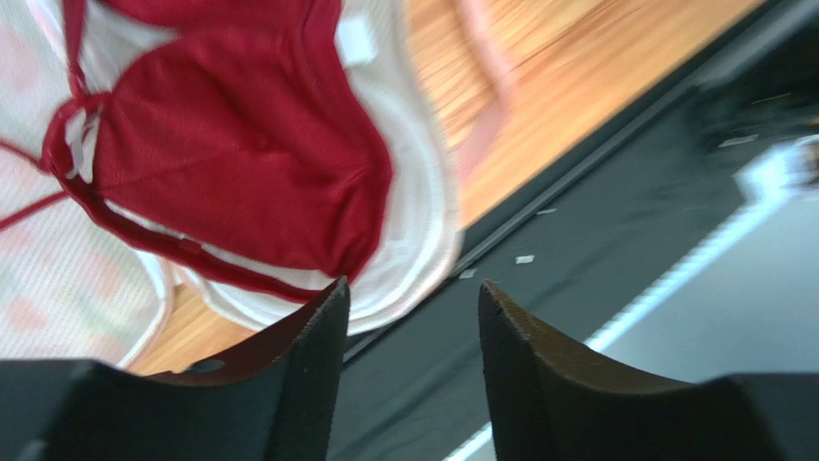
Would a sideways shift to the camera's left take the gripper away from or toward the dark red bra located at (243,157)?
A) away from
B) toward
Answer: B
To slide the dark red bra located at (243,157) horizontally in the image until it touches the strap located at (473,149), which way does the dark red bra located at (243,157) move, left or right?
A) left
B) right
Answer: B
